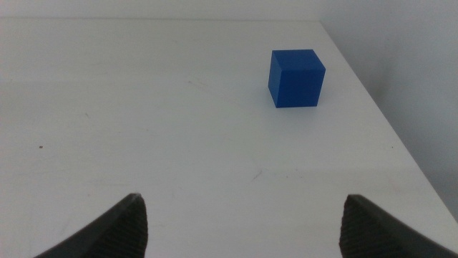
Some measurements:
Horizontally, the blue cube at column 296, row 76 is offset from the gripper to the right.
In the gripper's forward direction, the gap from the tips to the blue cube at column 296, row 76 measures 25.6 centimeters.
